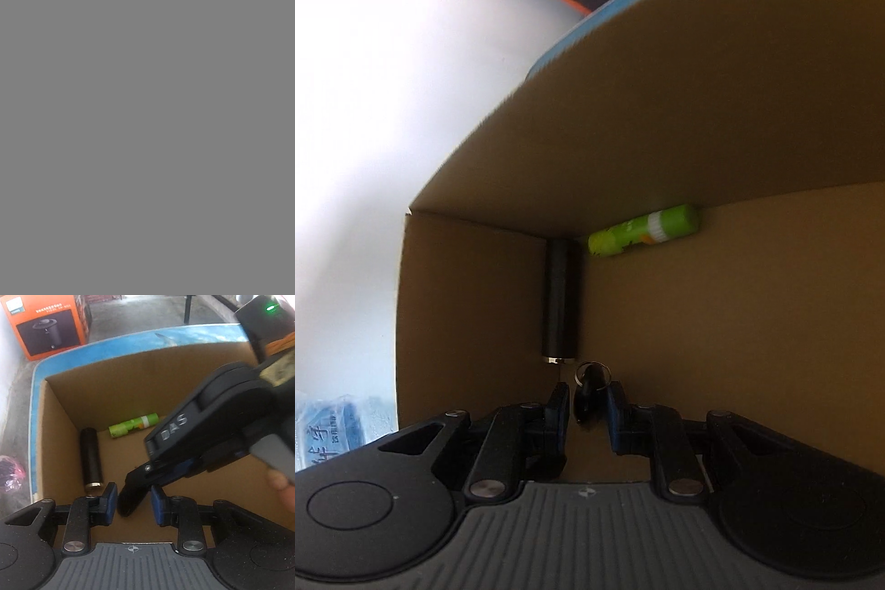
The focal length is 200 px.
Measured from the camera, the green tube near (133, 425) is 10 inches away.
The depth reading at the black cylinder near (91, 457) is 9 inches.
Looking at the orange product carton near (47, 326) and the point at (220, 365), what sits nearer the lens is the point at (220, 365).
